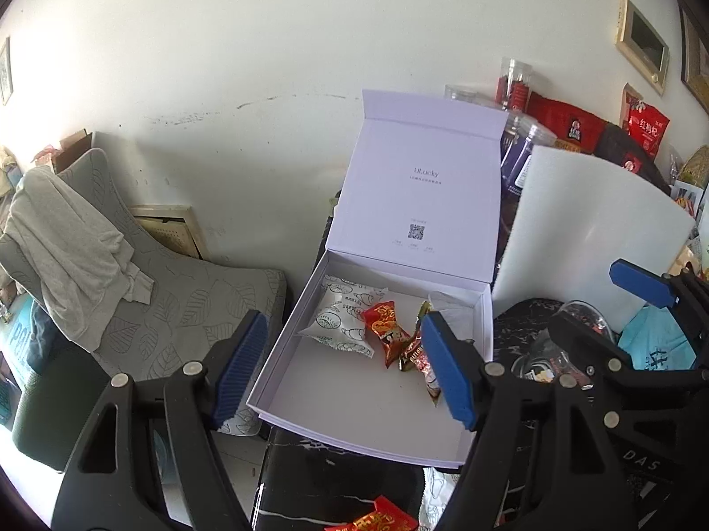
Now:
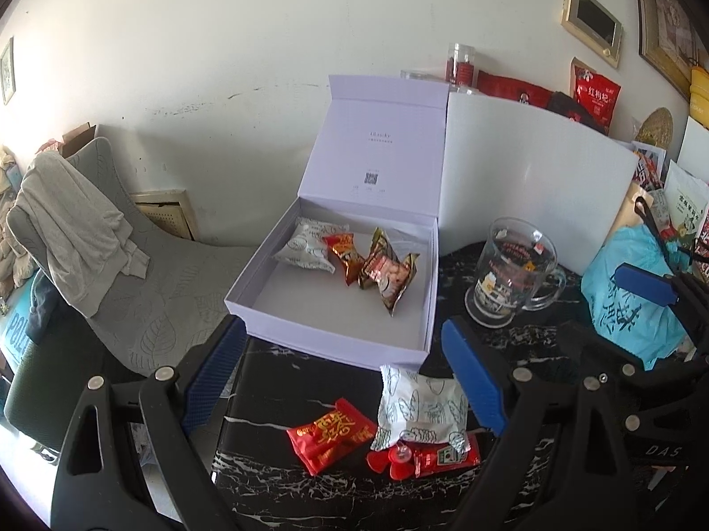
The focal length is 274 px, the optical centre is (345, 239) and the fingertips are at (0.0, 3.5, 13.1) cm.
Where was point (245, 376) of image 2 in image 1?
[274, 469]
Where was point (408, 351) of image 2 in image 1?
[455, 462]
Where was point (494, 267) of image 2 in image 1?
[554, 365]
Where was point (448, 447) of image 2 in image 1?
out of view
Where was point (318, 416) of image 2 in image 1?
[357, 517]
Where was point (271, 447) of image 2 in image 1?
out of view
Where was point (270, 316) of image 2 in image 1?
[298, 425]
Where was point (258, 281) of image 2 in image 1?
[282, 365]
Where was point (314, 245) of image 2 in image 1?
[350, 324]
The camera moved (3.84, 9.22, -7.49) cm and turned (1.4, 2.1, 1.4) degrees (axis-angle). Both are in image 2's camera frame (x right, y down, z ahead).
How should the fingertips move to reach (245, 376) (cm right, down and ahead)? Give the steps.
In image 1: (274, 469)
Lens distortion: too large to triangulate
Depth ~ 26.7 cm
Right of the camera ~ -11.3 cm
Down from the camera ~ 15.6 cm
Offset = (right, down, depth) - fingertips = (-11.3, 15.6, 26.7) - (0.0, 3.5, 13.1) = (-11.3, 12.1, 13.6) cm
Between the fingers? no
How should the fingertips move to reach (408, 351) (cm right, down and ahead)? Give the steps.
In image 1: (455, 462)
Lens distortion: too large to triangulate
Depth ~ 23.6 cm
Right of the camera ~ 5.9 cm
Down from the camera ~ 10.5 cm
Offset = (right, down, depth) - fingertips = (5.9, 10.5, 23.6) - (0.0, 3.5, 13.1) = (5.9, 7.0, 10.5) cm
Between the fingers? no
